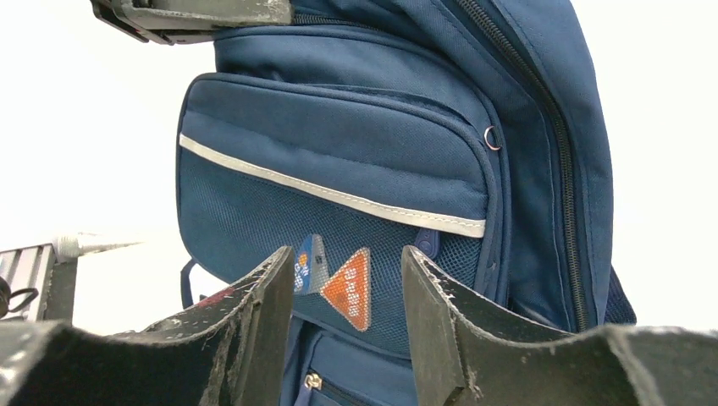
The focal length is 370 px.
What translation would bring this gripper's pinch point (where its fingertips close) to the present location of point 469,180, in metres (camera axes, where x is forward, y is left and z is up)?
(0.033, -0.059, 0.033)

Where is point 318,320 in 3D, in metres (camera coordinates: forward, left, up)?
(0.244, 0.027, -0.077)

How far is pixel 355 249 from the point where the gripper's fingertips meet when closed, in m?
0.074

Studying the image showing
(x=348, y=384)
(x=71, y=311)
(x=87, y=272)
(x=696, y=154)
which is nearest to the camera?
(x=348, y=384)

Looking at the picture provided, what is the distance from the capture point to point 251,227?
0.833 ft

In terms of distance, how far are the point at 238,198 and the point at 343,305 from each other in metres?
0.103

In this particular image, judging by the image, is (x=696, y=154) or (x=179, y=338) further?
(x=696, y=154)

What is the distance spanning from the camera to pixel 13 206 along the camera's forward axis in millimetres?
616

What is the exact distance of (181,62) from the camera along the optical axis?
66.1 cm

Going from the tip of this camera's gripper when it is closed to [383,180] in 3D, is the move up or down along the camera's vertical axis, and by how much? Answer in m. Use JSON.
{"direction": "up", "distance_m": 0.034}

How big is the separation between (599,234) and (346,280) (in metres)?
0.148

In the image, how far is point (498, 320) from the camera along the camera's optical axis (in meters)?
0.079

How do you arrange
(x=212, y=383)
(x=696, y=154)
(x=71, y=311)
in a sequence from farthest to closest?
(x=71, y=311)
(x=696, y=154)
(x=212, y=383)

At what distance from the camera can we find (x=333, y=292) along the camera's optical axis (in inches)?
9.21

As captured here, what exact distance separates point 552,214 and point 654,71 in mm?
430

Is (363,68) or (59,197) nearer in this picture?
(363,68)

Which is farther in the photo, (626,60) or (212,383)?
(626,60)

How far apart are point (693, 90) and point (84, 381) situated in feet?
2.042

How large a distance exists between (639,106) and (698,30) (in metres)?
0.098

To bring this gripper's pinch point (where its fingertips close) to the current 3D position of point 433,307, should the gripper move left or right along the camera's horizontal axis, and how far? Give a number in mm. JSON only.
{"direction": "right", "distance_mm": 23}

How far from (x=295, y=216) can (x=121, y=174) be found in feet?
1.994

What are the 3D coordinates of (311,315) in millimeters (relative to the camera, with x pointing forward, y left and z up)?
(245, 32, -74)

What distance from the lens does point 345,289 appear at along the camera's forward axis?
23.0cm

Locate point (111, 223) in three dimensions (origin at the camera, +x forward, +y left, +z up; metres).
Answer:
(0.708, 0.485, -0.035)

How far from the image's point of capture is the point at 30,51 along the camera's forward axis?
0.549 metres

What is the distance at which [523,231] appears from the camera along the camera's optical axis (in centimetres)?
22.3

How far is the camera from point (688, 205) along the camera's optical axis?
0.469m
